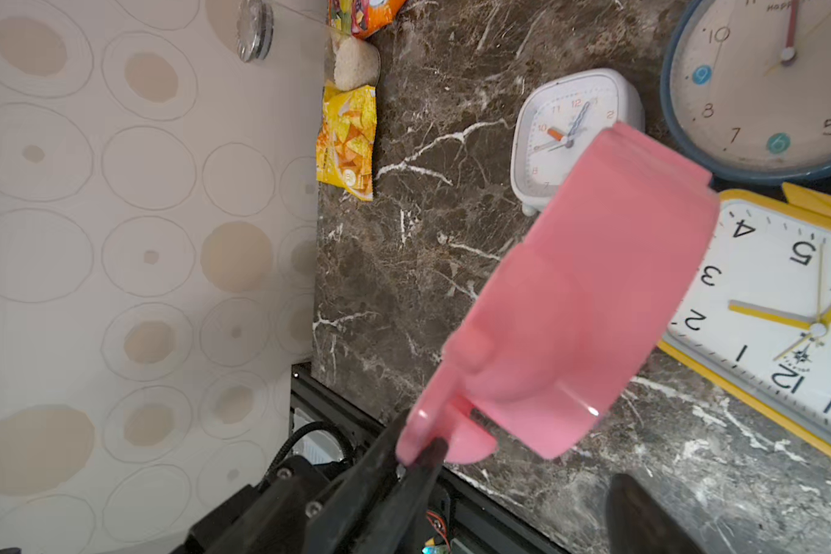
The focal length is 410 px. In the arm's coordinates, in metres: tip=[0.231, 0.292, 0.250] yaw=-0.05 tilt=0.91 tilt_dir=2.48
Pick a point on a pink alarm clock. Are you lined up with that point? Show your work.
Pink alarm clock: at (580, 295)
Where the gripper would land if it went straight down: (716, 362)
Gap right in the picture ~ 0.018 m (measured parallel to the ground, though from here the point appears left of the landing spot)
Gap up in the picture ~ 0.044 m
Picture right, in the arm's axes = (cos(yaw), sin(yaw)) = (cos(-0.05), sin(-0.05)) = (0.999, -0.050)
Picture up, in the arm's axes = (-sin(yaw), cos(yaw)) = (0.050, 0.999)
Move = gap right * picture right + gap up * picture up = 0.018 * (0.999, -0.050) + 0.044 * (0.050, 0.999) = (0.020, 0.043) m
Target = tip + move = (0.231, 0.292) + (0.020, 0.043) = (0.251, 0.335) m
Distance to move = sqrt(0.020**2 + 0.043**2) = 0.047 m
Lined up (within 0.02 m)? 0.047 >= 0.02, so no
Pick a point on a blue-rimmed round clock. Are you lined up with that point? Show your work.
Blue-rimmed round clock: at (813, 47)
Where the gripper would land if it went straight down: (716, 362)
Gap right in the picture ~ 0.043 m
Gap up in the picture ~ 0.157 m
Picture right, in the arm's axes = (cos(yaw), sin(yaw)) = (cos(-0.05), sin(-0.05)) = (0.999, -0.050)
Picture up, in the arm's axes = (-sin(yaw), cos(yaw)) = (0.050, 0.999)
Move = gap right * picture right + gap up * picture up = 0.043 * (0.999, -0.050) + 0.157 * (0.050, 0.999) = (0.051, 0.155) m
Target = tip + move = (0.231, 0.292) + (0.051, 0.155) = (0.282, 0.447) m
Distance to move = sqrt(0.051**2 + 0.155**2) = 0.163 m
Lined up (within 0.02 m)? 0.163 >= 0.02, so no
